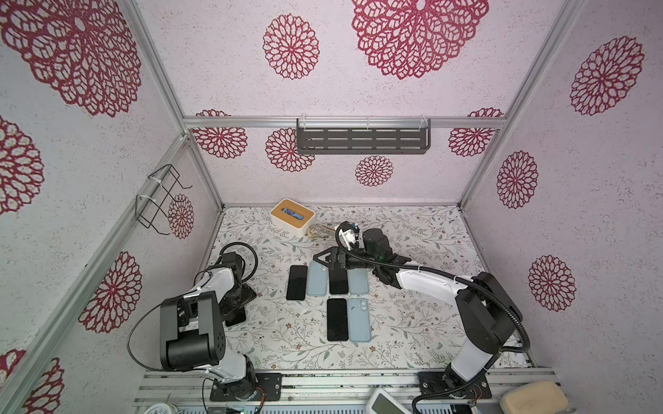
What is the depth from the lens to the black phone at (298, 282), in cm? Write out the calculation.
Edge pixels: (295, 300), (300, 265)
Actual size ≈ 13.6 cm
Size in pixels = √((300 − 295)² + (300 − 265)²) = 35 px
Focal length ≈ 260 px
Depth = focal length × actual size ÷ size in pixels = 260 × 13.6 ÷ 35 = 101.0 cm
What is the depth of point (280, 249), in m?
1.078
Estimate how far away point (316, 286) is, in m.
0.968
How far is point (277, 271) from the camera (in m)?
1.011
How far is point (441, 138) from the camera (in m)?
1.028
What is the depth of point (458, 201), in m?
1.274
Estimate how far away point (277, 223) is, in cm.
111.4
